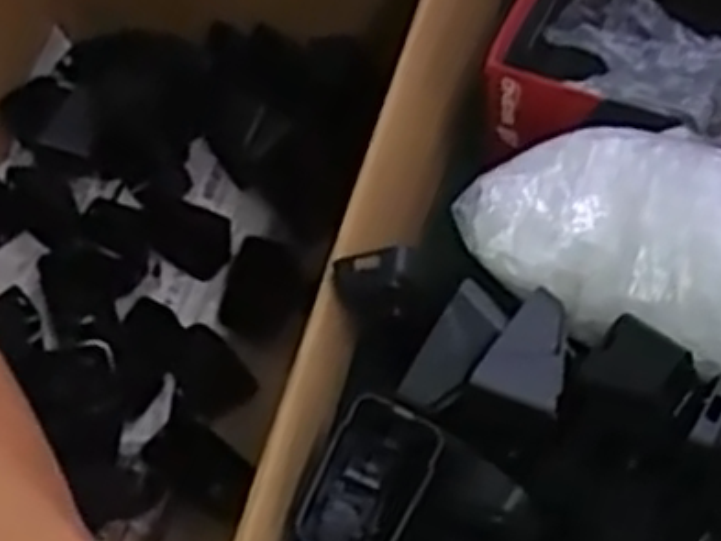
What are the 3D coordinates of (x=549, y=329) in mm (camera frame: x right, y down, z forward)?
(86, 27, 542)

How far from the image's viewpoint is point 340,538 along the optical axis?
524 millimetres

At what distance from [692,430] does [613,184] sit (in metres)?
0.12

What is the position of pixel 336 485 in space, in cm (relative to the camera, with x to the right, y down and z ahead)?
(-1.1, 9.6, 53.2)

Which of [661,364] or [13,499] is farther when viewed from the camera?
[661,364]

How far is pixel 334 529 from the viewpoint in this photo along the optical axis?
52.5 centimetres

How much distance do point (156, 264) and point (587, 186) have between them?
43.4 cm

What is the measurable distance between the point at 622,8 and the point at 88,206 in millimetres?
421

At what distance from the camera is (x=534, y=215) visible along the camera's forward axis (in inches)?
21.77

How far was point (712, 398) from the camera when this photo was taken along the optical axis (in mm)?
517

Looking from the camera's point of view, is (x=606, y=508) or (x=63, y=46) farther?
(x=63, y=46)

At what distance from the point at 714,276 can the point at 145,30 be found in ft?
1.88

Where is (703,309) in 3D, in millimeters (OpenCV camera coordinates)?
(155, 17, 531)

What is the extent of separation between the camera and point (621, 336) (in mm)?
529

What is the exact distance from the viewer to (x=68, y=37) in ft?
3.20

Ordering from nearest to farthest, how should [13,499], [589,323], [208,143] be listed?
[13,499] < [589,323] < [208,143]

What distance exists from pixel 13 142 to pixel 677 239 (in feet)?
1.93

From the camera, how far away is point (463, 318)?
536 mm

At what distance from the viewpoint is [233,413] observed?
0.84m

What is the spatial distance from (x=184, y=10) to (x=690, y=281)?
0.55 metres

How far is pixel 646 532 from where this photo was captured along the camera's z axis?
0.54 meters

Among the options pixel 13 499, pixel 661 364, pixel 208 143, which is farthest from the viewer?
pixel 208 143

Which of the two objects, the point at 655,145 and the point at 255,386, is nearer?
the point at 655,145
